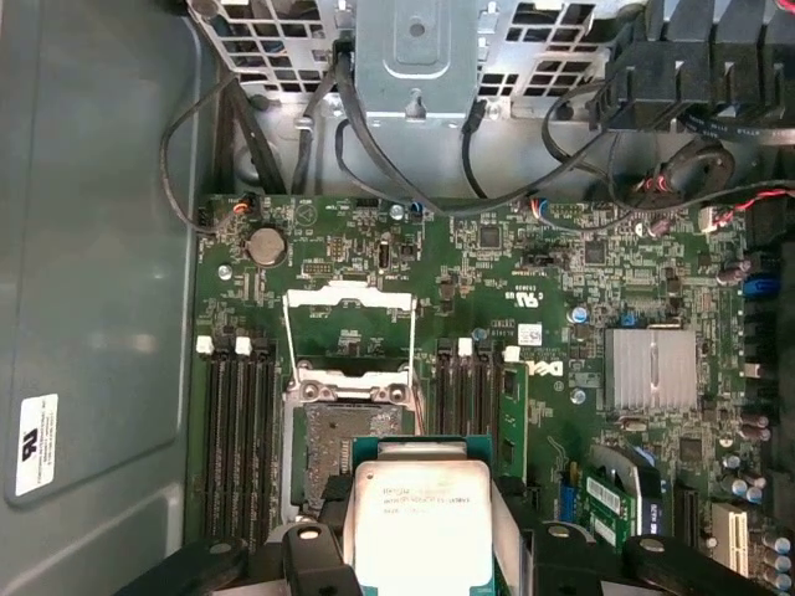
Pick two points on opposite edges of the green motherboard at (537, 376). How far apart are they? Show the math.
Actual size ~ 29.9 cm
Edges: (193, 370), (743, 380)
Apparent size = sqrt((743 - 193)**2 + (380 - 370)**2) = 550 px
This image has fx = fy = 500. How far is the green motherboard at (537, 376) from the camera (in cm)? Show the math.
Depth = focal length * actual size / apparent size = 500 * 29.9 / 550 = 27.2 cm
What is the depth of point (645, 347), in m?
0.26
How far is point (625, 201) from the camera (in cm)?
26.8
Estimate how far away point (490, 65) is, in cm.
25.1
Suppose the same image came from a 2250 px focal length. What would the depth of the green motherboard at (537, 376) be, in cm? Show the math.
Depth = focal length * actual size / apparent size = 2250 * 29.9 / 550 = 122.3 cm
